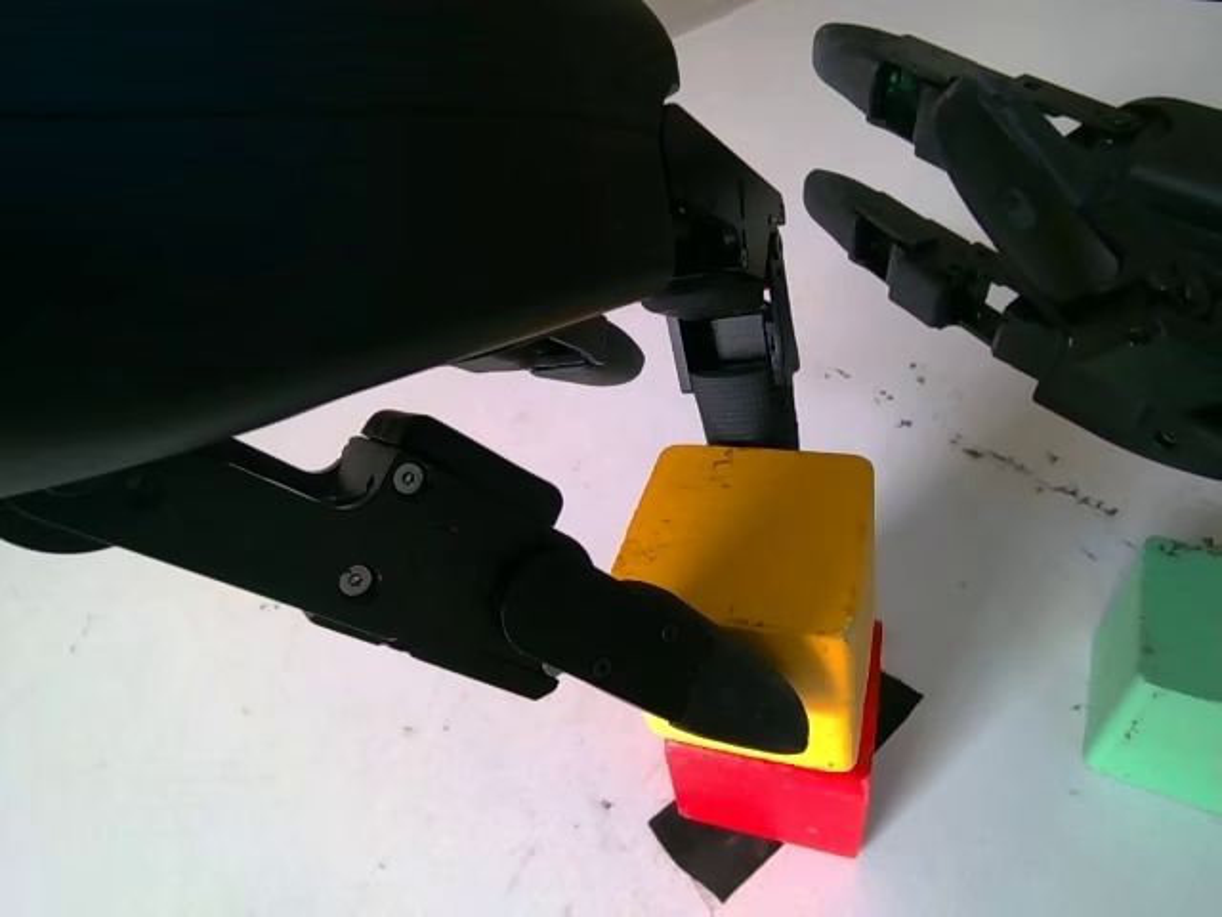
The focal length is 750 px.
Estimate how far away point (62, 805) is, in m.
0.263
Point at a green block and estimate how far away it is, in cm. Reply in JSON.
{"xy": [1156, 660], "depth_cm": 17.6}
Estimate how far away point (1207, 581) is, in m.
0.186
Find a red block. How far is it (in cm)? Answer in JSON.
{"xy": [787, 803], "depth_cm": 18.9}
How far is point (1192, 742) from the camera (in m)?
0.178
